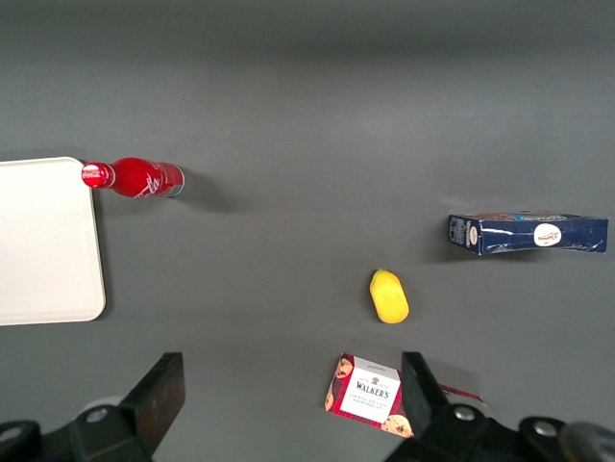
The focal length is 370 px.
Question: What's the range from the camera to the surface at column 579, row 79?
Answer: about 536mm

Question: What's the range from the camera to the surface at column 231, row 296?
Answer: about 587mm

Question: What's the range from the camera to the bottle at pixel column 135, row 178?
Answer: about 428mm

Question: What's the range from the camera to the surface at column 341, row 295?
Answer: about 580mm

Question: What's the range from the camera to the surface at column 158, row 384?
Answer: about 119mm

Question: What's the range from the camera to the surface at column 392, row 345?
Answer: about 585mm

